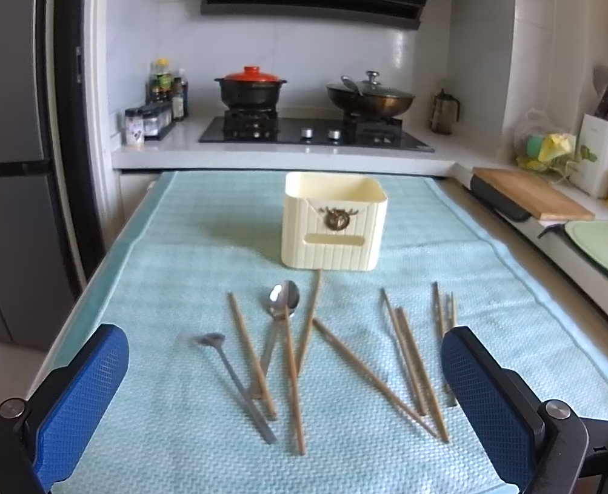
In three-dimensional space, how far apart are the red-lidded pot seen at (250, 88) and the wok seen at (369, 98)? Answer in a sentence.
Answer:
The distance of the red-lidded pot seen at (250, 88) from the wok seen at (369, 98) is about 38.8 centimeters.
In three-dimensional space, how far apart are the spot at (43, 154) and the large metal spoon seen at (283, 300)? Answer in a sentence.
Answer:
The distance of the spot at (43, 154) from the large metal spoon seen at (283, 300) is about 85.3 centimeters.
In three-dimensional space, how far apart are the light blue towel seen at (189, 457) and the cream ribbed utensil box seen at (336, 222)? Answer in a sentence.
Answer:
The distance of the light blue towel seen at (189, 457) from the cream ribbed utensil box seen at (336, 222) is about 39.0 centimeters.
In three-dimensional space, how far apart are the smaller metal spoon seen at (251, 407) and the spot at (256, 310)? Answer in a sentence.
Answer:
The distance of the smaller metal spoon seen at (251, 407) from the spot at (256, 310) is about 16.9 centimeters.
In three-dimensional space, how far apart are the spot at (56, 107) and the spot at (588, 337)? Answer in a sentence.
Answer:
The distance of the spot at (56, 107) from the spot at (588, 337) is about 128.3 centimeters.
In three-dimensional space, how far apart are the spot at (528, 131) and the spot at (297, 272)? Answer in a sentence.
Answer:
The distance of the spot at (528, 131) from the spot at (297, 272) is about 98.4 centimeters.
